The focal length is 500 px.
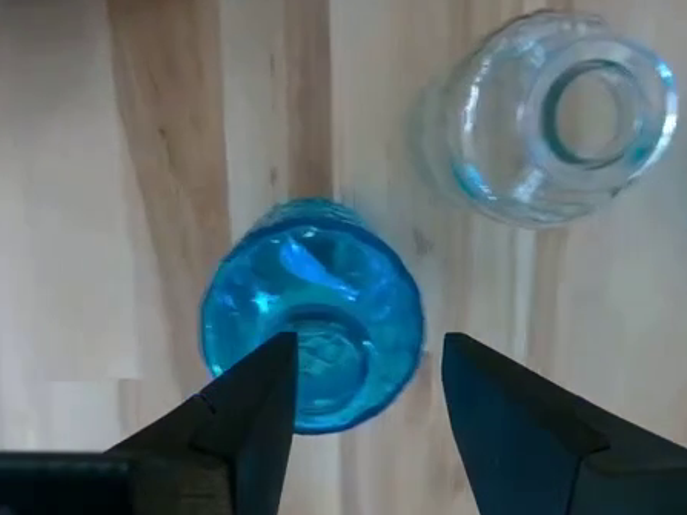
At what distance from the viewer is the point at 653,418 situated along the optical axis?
24.3cm

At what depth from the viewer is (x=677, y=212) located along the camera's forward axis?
225mm

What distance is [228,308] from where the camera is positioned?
127 millimetres

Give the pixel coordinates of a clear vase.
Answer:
(560, 120)

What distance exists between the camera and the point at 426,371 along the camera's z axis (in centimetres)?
23.1

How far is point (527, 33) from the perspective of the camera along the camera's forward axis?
13.4 centimetres

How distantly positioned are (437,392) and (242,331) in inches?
5.33

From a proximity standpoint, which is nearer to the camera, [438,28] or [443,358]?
[443,358]

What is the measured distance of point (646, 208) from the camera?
223 mm

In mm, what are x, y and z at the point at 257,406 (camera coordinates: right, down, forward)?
(-12, 21, 69)

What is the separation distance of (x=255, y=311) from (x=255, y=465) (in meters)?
0.061

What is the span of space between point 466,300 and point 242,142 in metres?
0.120

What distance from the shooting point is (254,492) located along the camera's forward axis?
0.068 m

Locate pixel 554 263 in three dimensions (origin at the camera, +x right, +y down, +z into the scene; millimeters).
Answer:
(94, 3, 225)

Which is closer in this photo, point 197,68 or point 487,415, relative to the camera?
point 487,415

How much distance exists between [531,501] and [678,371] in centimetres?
21.7

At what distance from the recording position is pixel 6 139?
0.655ft

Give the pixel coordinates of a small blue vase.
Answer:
[314, 314]

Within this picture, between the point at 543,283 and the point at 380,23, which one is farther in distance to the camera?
the point at 543,283
